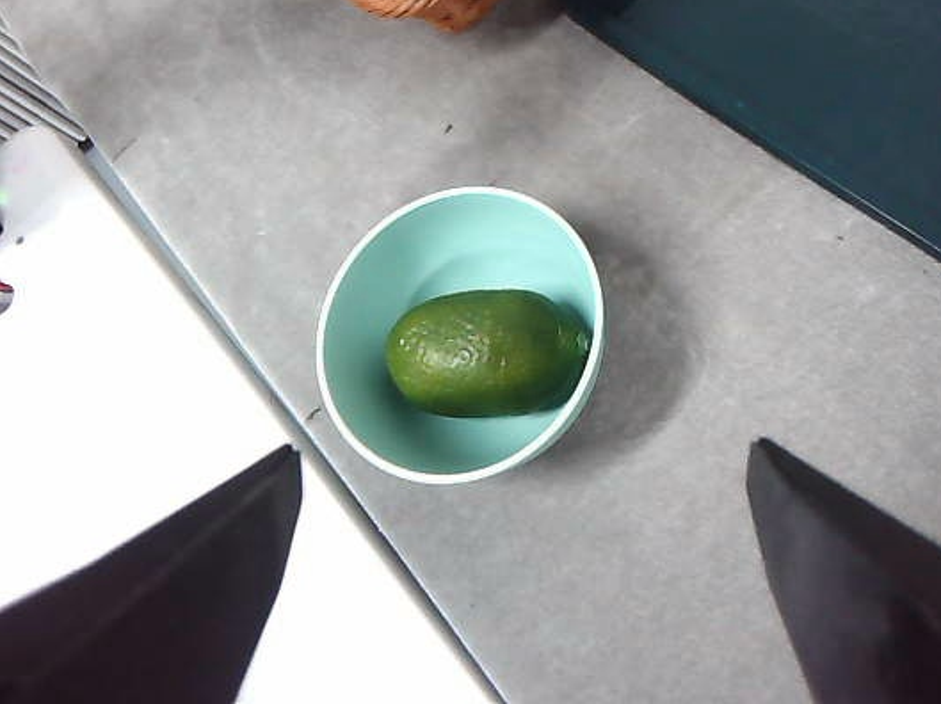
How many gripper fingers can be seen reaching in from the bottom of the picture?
There are two gripper fingers.
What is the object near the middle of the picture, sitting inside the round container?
A green lime
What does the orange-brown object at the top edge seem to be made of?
Something woven, like wicker
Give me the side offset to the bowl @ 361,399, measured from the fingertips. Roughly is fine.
Left 3 in
